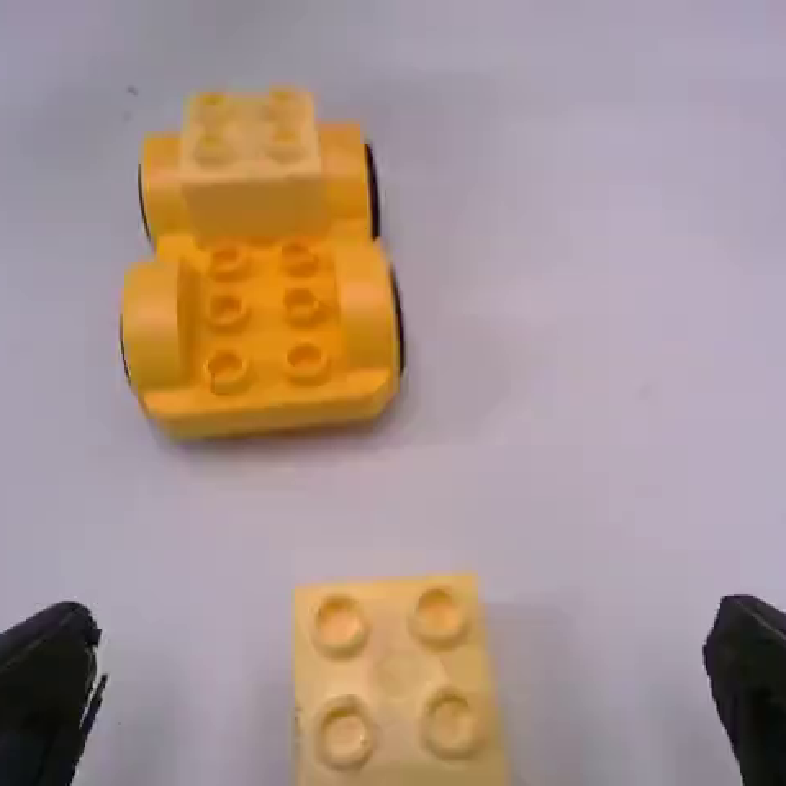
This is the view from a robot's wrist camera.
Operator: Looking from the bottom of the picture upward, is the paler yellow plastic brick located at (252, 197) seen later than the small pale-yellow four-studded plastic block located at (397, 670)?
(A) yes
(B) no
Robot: A
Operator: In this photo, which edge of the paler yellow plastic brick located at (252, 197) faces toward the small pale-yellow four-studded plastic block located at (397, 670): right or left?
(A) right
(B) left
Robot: A
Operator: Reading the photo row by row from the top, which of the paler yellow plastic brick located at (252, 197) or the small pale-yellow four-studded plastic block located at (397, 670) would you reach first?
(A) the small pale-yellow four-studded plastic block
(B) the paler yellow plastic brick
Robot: B
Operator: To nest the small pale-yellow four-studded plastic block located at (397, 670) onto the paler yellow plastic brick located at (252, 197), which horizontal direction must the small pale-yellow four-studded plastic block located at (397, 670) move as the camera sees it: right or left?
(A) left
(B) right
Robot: A
